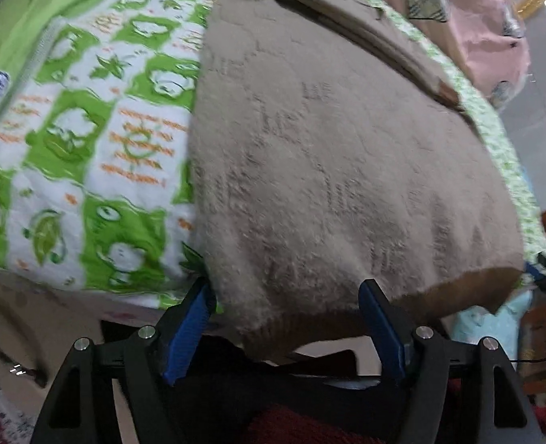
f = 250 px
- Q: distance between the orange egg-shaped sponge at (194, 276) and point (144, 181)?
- I can't tell, because I don't see any orange egg-shaped sponge.
- Can the camera see the beige fleece garment right now? Write 1 for yes and 0 for no.
- 1
- How far does the camera sit from point (129, 313)?
- About 9.6cm.
- Point to the green-and-white patterned bedspread.
- (91, 156)
